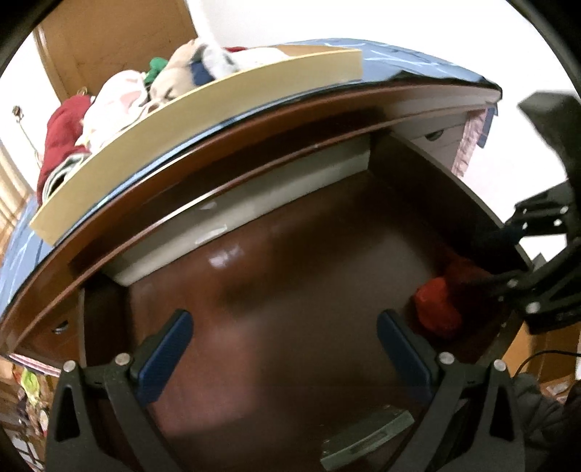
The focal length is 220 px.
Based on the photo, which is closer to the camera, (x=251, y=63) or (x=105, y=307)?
(x=251, y=63)

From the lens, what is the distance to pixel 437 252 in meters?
0.207

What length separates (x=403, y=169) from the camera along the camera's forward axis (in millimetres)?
229

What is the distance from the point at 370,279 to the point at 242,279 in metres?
0.134

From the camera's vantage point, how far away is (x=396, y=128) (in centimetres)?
22.8

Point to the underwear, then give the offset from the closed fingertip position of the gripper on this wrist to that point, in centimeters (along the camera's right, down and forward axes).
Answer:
(435,309), offset (13.4, 1.9, 2.6)

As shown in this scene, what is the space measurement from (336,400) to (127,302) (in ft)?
0.913

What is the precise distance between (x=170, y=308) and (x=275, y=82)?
0.821ft

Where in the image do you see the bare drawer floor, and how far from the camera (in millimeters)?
[290,254], 242 millimeters

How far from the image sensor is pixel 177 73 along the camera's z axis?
126mm

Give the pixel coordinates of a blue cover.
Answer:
(417,61)

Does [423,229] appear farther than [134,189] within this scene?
Yes

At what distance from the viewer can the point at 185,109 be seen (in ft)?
0.360

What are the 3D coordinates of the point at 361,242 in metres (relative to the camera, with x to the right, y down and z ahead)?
(0.085, -0.006, 0.234)

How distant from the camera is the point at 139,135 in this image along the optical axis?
104 millimetres

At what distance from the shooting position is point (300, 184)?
26.2 cm

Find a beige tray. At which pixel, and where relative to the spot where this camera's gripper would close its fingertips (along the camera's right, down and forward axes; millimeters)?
(203,120), offset (-53, -119, -8)

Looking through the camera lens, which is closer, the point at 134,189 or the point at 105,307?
the point at 134,189

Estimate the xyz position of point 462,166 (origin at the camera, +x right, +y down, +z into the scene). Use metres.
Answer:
(0.507, -0.233, 0.443)

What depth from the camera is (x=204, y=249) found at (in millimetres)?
265

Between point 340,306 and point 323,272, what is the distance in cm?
4.0
